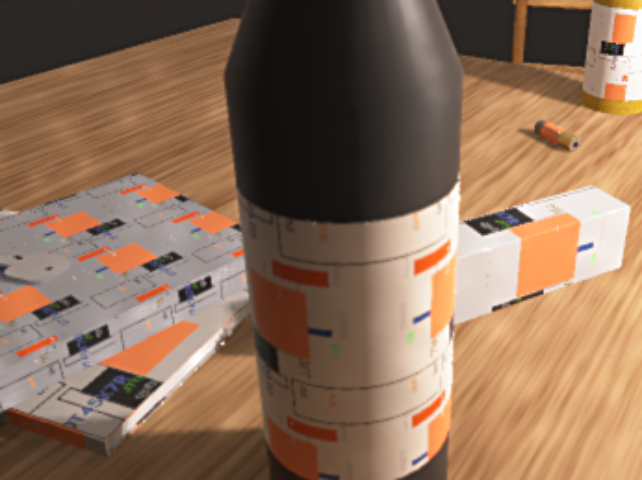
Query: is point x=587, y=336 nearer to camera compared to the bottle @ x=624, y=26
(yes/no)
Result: yes
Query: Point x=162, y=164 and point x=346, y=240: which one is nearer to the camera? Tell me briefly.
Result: Looks like point x=346, y=240.
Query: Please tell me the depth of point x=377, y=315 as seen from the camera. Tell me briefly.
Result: It's about 242 mm away.
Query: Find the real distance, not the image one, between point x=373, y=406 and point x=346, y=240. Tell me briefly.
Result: Looks like 67 mm.
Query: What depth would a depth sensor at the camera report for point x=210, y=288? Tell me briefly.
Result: 437 mm.
